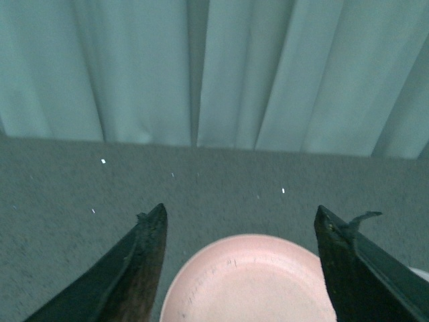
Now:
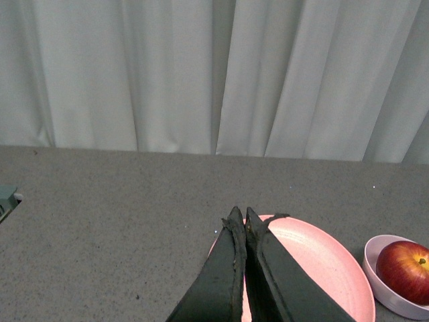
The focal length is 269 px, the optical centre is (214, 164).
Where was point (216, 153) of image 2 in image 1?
[197, 144]
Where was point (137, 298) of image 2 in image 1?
out of view
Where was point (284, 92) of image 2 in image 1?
[280, 72]
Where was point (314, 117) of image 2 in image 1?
[315, 104]
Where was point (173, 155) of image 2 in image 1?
[146, 148]
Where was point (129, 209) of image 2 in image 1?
[79, 220]
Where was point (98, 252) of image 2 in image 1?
[28, 284]
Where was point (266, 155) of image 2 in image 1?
[257, 147]
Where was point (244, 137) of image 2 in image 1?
[230, 126]
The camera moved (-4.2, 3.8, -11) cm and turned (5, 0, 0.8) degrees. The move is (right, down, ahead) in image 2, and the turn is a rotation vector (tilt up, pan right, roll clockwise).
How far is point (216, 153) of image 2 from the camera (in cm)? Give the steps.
Same point in image 1: (197, 144)
Lens distortion: small
With the camera's turn undone = (197, 144) rotated by (-5, 0, -0.8) degrees = (197, 168)
Disparity in x = 197 - 216 = -19 px
Pixels from centre = 197 - 214 = -17 px
Depth = (focal length * move right - pixels from centre * move ahead) / disparity = (269 * (-4.2) - (-17) * (-11)) / (-19) = (-1129.8 - 187) / (-19) = -1316.8 / (-19) = 69.3 cm
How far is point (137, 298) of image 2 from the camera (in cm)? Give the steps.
Same point in image 1: out of view, so can't triangulate
Estimated depth: about 35.9 cm
